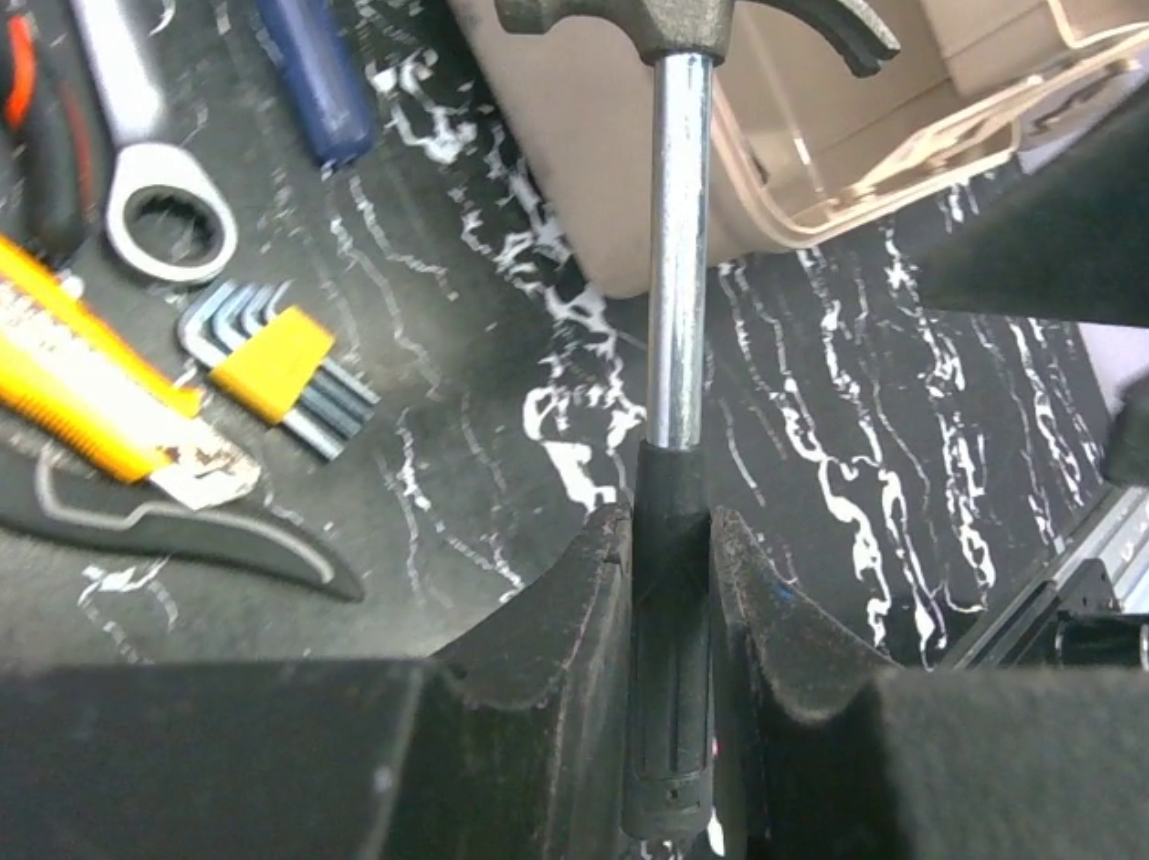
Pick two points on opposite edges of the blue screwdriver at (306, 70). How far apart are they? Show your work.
Actual span ≈ 2.3 cm
Endpoints: (283, 79), (350, 55)
Apparent span = √((350 − 283)² + (79 − 55)²) = 71 px
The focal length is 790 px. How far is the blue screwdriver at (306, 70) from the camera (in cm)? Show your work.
Distance from the camera = focal length × actual span ÷ apparent span = 790 × 2.3 ÷ 71 = 25.6 cm
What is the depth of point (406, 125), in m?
0.290
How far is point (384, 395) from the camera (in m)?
0.265
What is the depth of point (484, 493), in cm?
28.2
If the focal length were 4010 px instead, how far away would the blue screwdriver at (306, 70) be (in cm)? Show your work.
Distance from the camera = focal length × actual span ÷ apparent span = 4010 × 2.3 ÷ 71 = 129.9 cm
